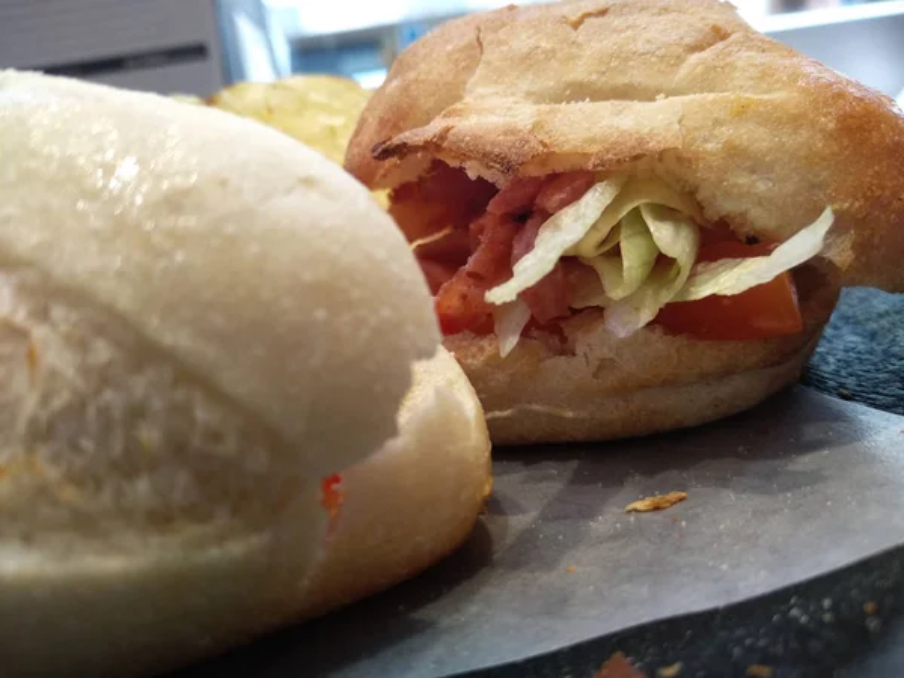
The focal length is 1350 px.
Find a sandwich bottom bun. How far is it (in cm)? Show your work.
Location: (635, 375)
Opposite edges: (481, 400), (818, 339)
Apparent size = sqrt((818 - 481)^2 + (400 - 339)^2) = 342 px
Physical size: about 7.4 cm
Depth = focal length * physical size / apparent size = 1350 * 7.4 / 342 = 29.2 cm
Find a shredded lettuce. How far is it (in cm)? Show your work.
Location: (639, 256)
Opposite edges: (485, 296), (826, 232)
Apparent size = sqrt((826 - 485)^2 + (296 - 232)^2) = 347 px
Physical size: about 7.1 cm
Depth = focal length * physical size / apparent size = 1350 * 7.1 / 347 = 27.6 cm
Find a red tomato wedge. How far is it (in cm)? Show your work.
Location: (737, 308)
Opposite edges: (656, 318), (796, 296)
Apparent size = sqrt((796 - 656)^2 + (318 - 296)^2) = 142 px
Physical size: about 3.0 cm
Depth = focal length * physical size / apparent size = 1350 * 3.0 / 142 = 28.5 cm
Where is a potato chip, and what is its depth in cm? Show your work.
Location: (302, 109)
Opposite edges: (213, 95), (357, 118)
Apparent size = sqrt((357 - 213)^2 + (118 - 95)^2) = 146 px
Physical size: about 4.5 cm
Depth = focal length * physical size / apparent size = 1350 * 4.5 / 146 = 41.6 cm
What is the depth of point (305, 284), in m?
0.204
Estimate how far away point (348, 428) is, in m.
0.206
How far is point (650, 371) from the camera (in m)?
0.285
